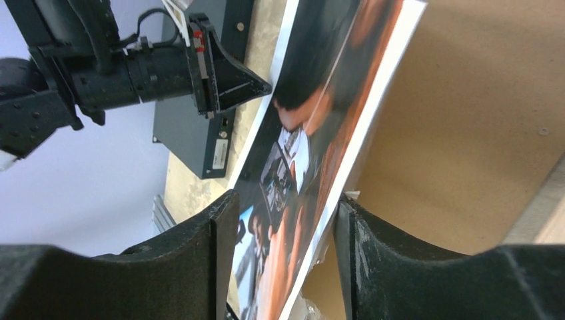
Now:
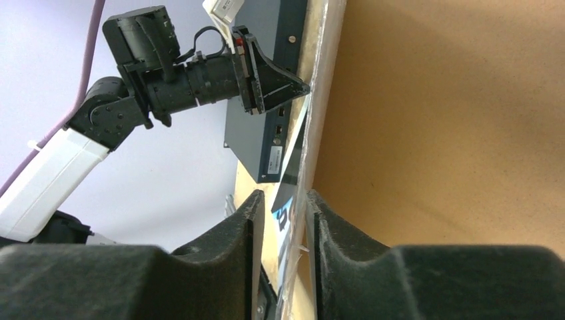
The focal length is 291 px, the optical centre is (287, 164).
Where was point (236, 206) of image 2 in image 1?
[170, 207]
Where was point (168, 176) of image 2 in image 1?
[82, 176]
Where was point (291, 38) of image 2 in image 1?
[239, 25]
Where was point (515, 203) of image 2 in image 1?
[479, 183]
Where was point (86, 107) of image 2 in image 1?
moved
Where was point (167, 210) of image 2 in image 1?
[81, 216]
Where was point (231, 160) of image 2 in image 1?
[161, 156]
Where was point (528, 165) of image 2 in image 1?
[490, 149]
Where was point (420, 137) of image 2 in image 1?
[387, 127]
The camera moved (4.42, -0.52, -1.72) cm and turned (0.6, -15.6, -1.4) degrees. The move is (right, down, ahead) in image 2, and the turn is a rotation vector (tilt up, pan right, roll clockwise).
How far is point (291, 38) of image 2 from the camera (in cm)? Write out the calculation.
Same point in image 1: (239, 25)
Lens distortion: small
Without the rotation = (239, 25) rotated by (-0.6, 15.6, 1.4) degrees = (322, 29)
Shift in x = 322 - 291 = 31 px
Pixels from centre = 322 - 287 = 35 px
Depth = (focal length * move right - pixels from centre * move ahead) / shift = (291 * 4.42 - 35 * (-1.72)) / 31 = (1286.22 - (-60.2)) / 31 = 1346.42 / 31 = 43.4 cm
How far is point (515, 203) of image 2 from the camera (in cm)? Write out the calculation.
Same point in image 1: (479, 183)
Lens distortion: small
Without the rotation = (479, 183) rotated by (-0.6, 15.6, 1.4) degrees = (621, 199)
Shift in x = 621 - 515 = 106 px
Pixels from centre = 621 - 287 = 334 px
Depth = (focal length * move right - pixels from centre * move ahead) / shift = (291 * 4.42 - 334 * (-1.72)) / 106 = (1286.22 - (-574.48)) / 106 = 1860.7 / 106 = 17.6 cm
